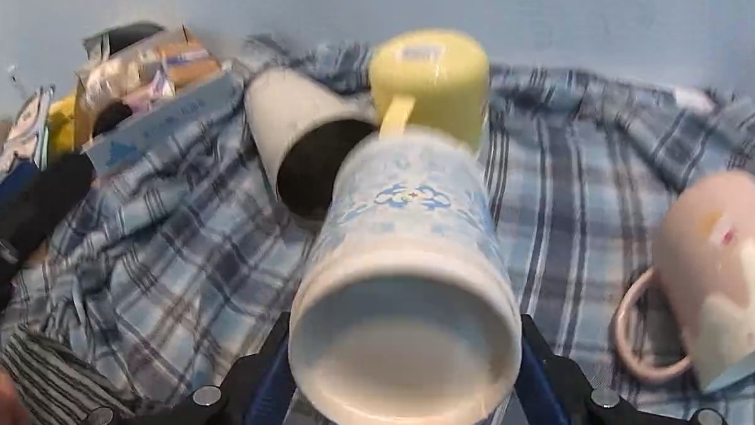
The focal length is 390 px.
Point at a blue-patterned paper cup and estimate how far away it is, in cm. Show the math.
Position in the image: (404, 312)
Edges: (301, 285), (510, 285)
Size in pixels = 510 - 301 = 209 px
Physical size ≈ 4.8 cm
Distance = focal length × physical size / size in pixels = 390 × 4.8 / 209 = 9.0 cm
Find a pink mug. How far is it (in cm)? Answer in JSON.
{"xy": [724, 234], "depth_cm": 13.3}
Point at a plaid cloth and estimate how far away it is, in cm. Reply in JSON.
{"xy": [176, 266], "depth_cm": 26.7}
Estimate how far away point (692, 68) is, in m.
0.340
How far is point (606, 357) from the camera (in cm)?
18.0
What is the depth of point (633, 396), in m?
0.160
